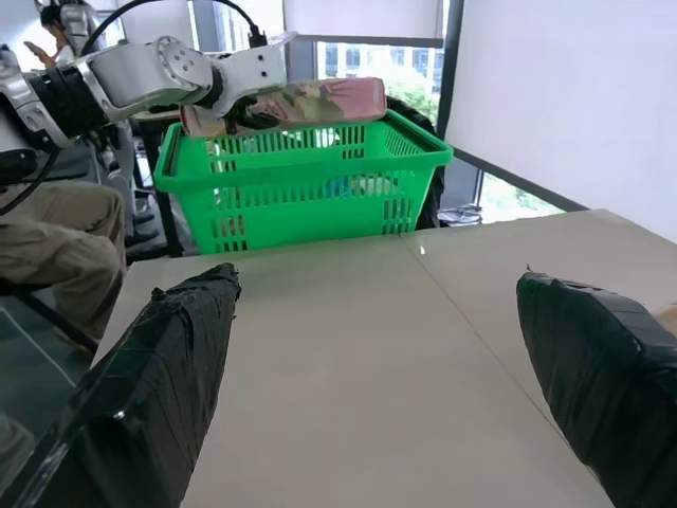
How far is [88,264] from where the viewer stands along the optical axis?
1015 millimetres

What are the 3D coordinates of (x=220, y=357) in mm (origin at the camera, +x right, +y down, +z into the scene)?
(-25, 23, 91)

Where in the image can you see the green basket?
(308,180)

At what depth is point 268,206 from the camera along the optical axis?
0.579 metres

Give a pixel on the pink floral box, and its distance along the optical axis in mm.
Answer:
(302,103), 572 mm

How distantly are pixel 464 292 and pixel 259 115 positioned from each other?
13.41 inches

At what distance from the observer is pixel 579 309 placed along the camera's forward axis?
0.076m

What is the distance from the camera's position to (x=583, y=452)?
0.246 feet

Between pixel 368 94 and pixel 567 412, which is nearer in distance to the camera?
pixel 567 412

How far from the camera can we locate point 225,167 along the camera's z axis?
787 millimetres

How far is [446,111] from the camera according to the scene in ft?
4.104

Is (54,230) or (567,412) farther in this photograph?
(54,230)

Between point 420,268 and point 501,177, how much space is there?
651 millimetres

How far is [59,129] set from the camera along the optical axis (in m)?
0.334

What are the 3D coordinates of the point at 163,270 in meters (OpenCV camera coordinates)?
(-0.224, 0.022, 0.548)

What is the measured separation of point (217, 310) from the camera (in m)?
0.088

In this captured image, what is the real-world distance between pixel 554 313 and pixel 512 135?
3.508ft

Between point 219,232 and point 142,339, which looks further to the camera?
point 219,232

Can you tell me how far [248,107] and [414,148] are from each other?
28.5 centimetres
